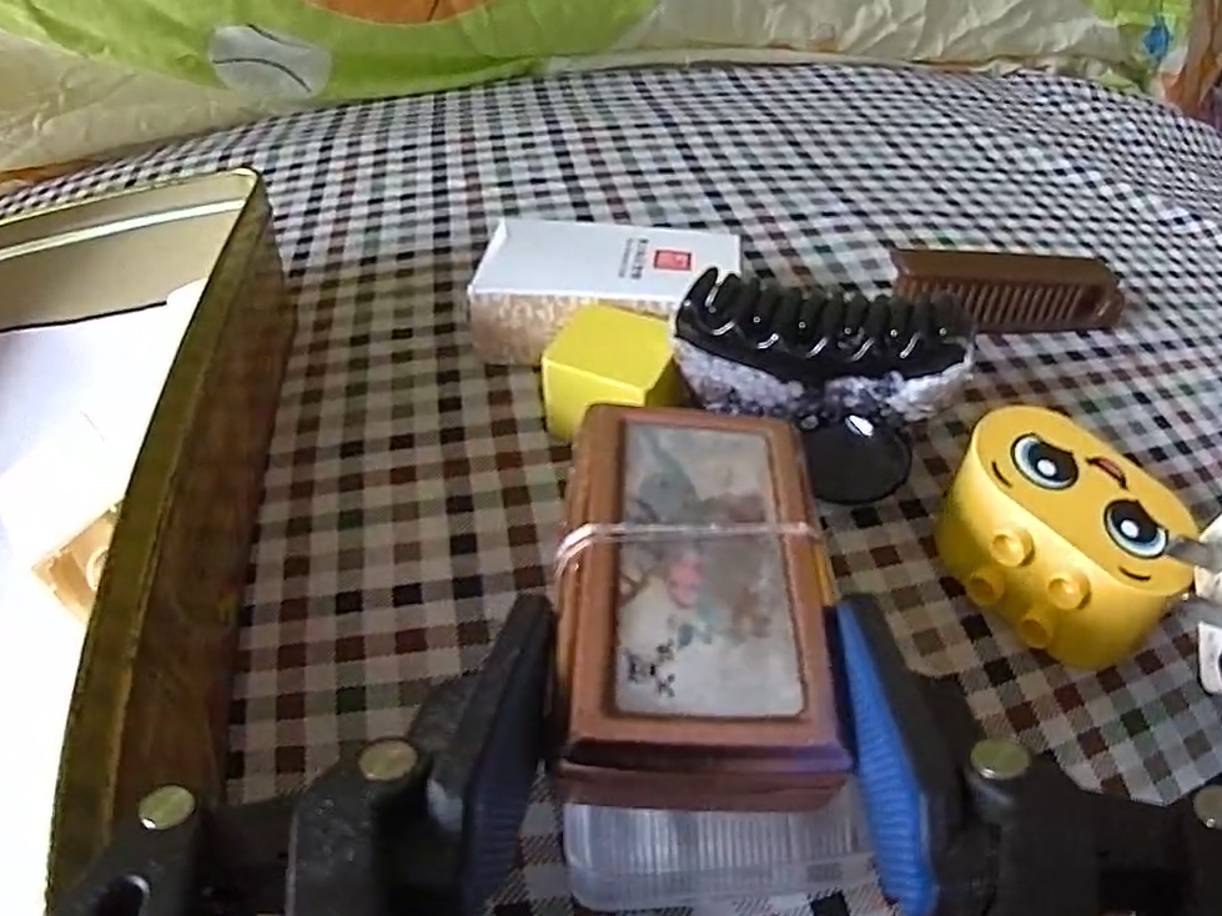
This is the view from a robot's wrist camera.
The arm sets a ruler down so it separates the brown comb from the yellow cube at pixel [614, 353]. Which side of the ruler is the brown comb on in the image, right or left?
right
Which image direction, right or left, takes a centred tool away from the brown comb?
left
